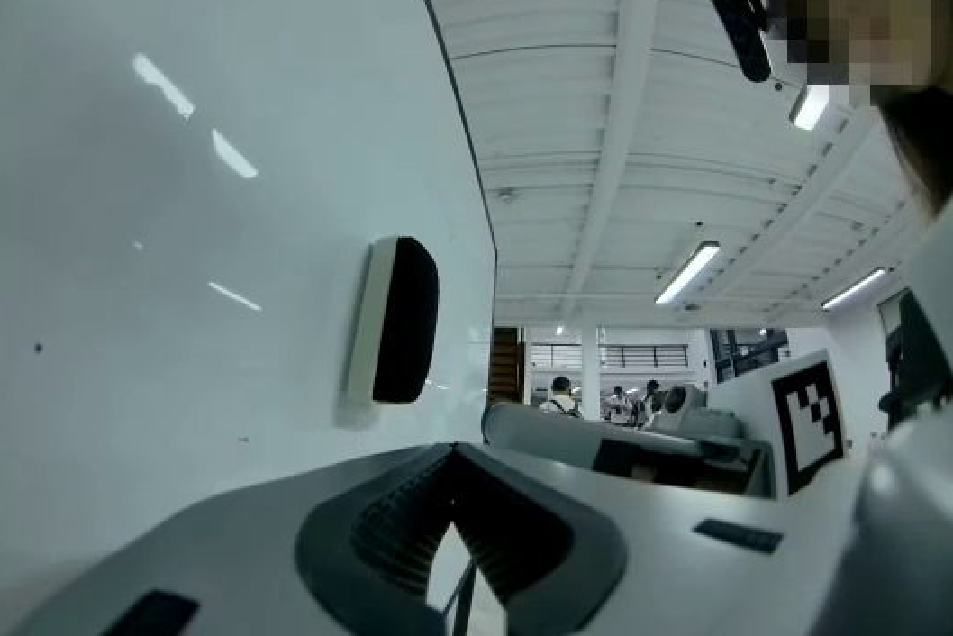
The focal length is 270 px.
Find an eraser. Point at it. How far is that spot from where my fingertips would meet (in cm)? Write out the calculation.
Where the fingertips would meet: at (471, 441), depth ≈ 11.0 cm
Eraser: at (395, 318), depth ≈ 17.3 cm
Ahead = object depth − fingertip depth = 17.3 − 11.0 = 6.3 cm
Right of the fingertips ≈ -4.5 cm
Down from the fingertips ≈ -5.2 cm
Total distance = √(ahead² + right² + down²) = √(6.3² + (-4.5)² + (-5.2)²) = 9.3 cm
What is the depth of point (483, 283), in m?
0.607
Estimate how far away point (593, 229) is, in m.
2.094
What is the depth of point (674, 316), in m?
2.956
